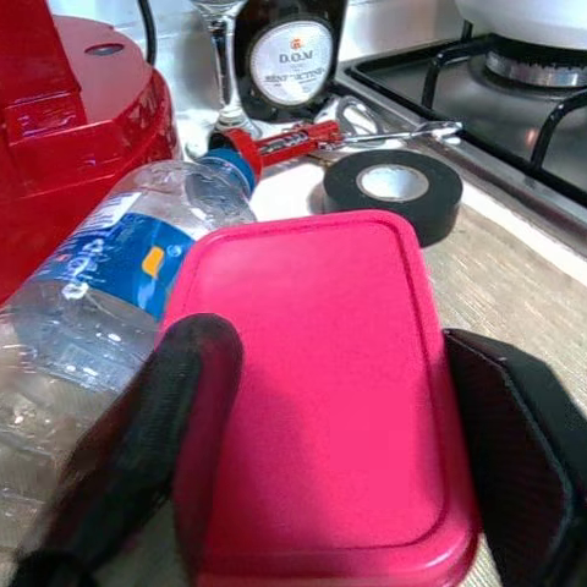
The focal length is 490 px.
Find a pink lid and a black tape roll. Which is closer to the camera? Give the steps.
Pink lid: at (322, 367), depth ≈ 10.5 cm
Black tape roll: at (393, 188), depth ≈ 26.2 cm
Comparison: 10.5 < 26.2
Closer: pink lid
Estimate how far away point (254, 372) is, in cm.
10.7
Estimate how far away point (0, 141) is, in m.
0.188
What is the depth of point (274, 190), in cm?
29.5
